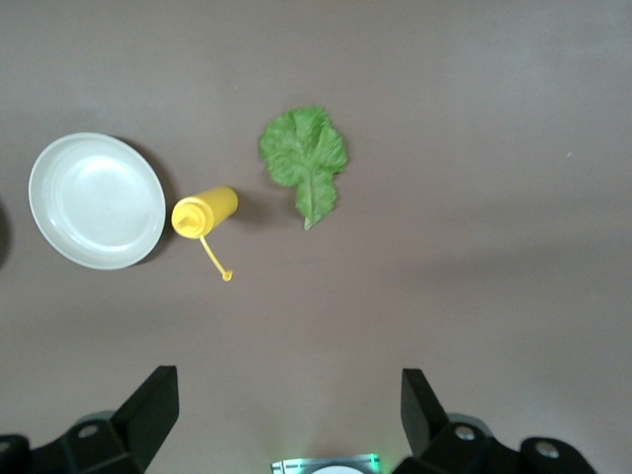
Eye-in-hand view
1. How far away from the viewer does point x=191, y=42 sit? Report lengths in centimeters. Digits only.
52.2
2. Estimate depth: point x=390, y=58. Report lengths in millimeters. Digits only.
513
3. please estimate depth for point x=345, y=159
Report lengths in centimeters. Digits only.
54.2
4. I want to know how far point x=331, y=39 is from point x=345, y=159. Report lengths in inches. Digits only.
6.3
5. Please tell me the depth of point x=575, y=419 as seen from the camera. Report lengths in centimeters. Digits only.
64.2
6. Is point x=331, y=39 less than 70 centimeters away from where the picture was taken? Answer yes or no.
Yes
